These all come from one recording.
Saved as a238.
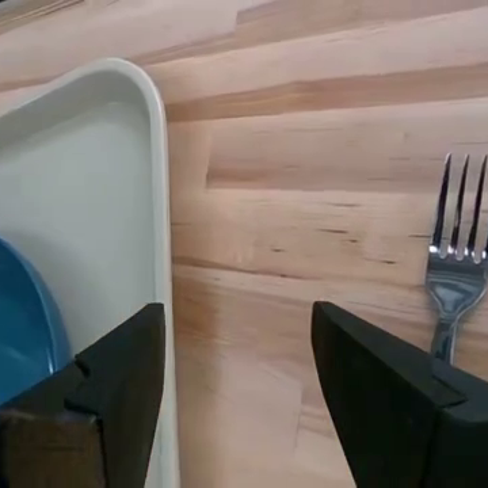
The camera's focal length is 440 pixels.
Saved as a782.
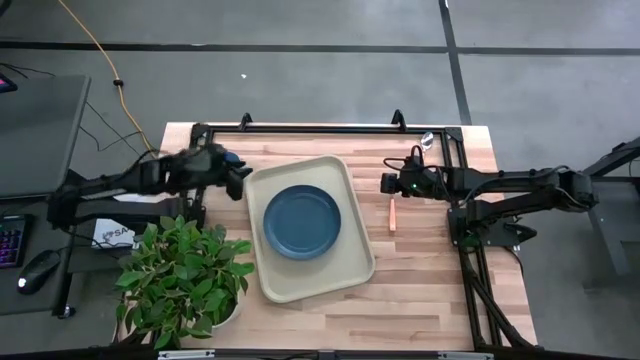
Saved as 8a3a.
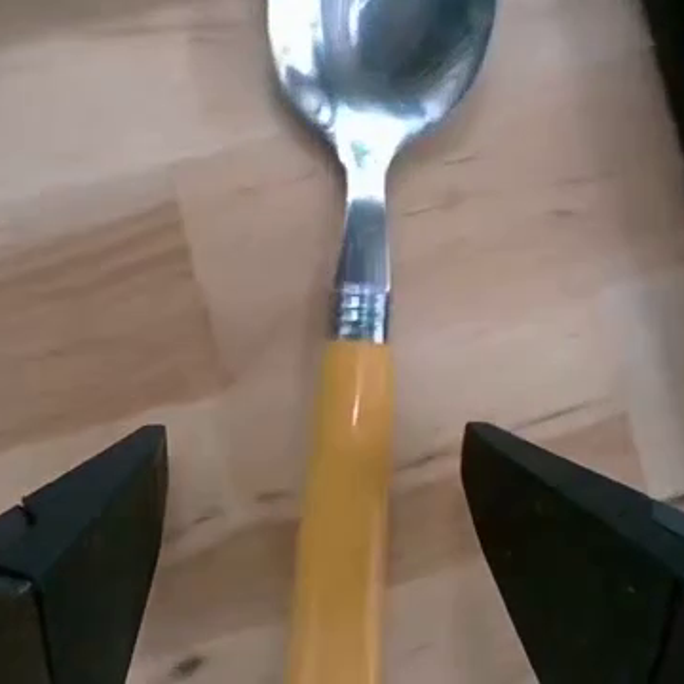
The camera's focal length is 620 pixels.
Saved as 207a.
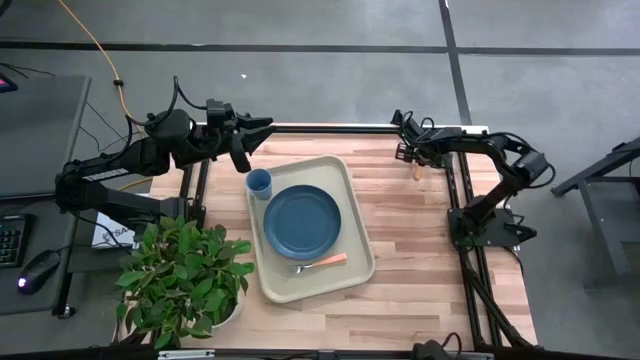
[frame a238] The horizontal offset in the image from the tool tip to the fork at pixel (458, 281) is ten centimetres to the right.
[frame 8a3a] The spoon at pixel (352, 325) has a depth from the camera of eleven centimetres.
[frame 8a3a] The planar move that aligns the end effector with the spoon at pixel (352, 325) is one centimetre to the right and two centimetres up.
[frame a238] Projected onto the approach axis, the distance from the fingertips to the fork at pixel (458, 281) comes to seven centimetres.
